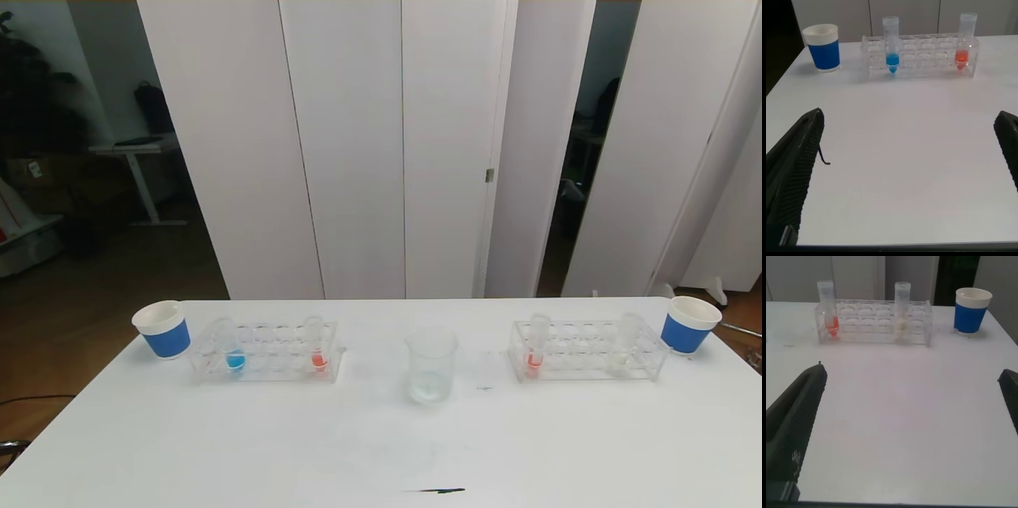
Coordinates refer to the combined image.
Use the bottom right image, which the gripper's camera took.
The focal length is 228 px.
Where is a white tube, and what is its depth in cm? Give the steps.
Pixel: (901, 303)
Opposite edges: (901, 343), (902, 282)
Span in the image = √((902 - 901)² + (343 - 282)²) = 61 px
Physical span ≈ 12.1 cm
Depth = focal length × physical span / span in the image = 228 × 12.1 / 61 = 45.2 cm
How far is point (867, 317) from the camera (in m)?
0.482
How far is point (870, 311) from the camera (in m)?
0.492
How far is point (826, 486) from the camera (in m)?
0.249
